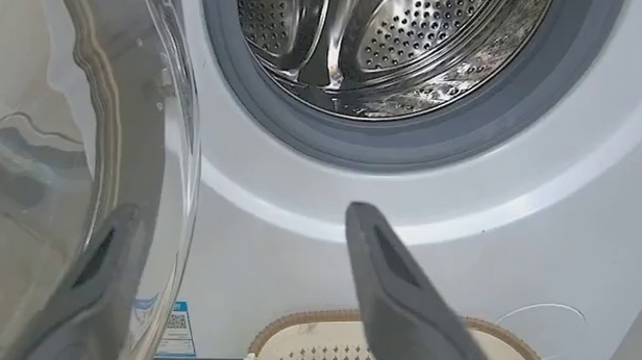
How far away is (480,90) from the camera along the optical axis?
0.520 m

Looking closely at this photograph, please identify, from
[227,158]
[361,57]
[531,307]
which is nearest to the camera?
[227,158]

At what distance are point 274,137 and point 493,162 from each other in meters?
0.211

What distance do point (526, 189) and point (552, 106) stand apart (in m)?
0.088

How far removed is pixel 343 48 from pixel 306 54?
5.9 centimetres

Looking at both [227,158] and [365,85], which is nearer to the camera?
[227,158]

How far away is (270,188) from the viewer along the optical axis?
0.516 meters

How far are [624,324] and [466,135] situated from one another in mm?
333

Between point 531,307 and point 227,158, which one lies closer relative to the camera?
point 227,158

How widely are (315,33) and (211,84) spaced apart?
0.399 meters

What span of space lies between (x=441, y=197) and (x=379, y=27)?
37.9cm

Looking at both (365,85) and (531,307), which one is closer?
(531,307)

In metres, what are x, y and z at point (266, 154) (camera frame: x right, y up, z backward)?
(-0.054, 0.024, -0.495)

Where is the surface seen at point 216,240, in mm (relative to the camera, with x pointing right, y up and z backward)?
(-111, -65, -530)

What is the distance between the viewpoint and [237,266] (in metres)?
0.553

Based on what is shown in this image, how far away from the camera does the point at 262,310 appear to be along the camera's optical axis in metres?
0.593

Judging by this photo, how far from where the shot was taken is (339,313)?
0.571 meters

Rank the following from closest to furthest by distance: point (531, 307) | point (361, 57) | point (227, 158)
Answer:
point (227, 158) → point (531, 307) → point (361, 57)

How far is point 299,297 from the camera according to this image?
582mm

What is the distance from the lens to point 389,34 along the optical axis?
0.818 metres

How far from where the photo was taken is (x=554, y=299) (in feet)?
1.967

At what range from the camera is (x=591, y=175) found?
1.664 feet

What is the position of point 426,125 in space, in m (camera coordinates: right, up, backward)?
(0.102, 0.053, -0.518)
